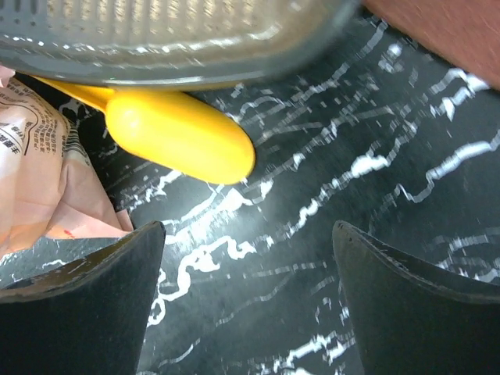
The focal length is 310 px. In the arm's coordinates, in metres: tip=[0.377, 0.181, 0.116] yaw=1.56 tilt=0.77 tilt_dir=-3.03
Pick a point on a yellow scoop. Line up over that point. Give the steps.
Yellow scoop: at (167, 128)
Going straight down, the gripper lands at: (266, 200)
Gap right in the image ≈ -0.067 m
Gap up in the image ≈ 0.056 m
Image right, in the arm's axes = (cos(yaw), sin(yaw)) = (cos(1.56), sin(1.56)) = (0.011, 1.000)
Image up, in the arm's axes = (-sin(yaw), cos(yaw)) = (-1.000, 0.011)
Move = gap right × image right + gap up × image up = -0.067 × (0.011, 1.000) + 0.056 × (-1.000, 0.011) = (-0.057, -0.066) m
New position = tip + move = (0.377, 0.181) + (-0.057, -0.066) = (0.320, 0.115) m
Distance to move = √((-0.057)² + (-0.066)²) = 0.087 m
Lined up to begin with (within 0.02 m)? 0.087 ≥ 0.02, so no
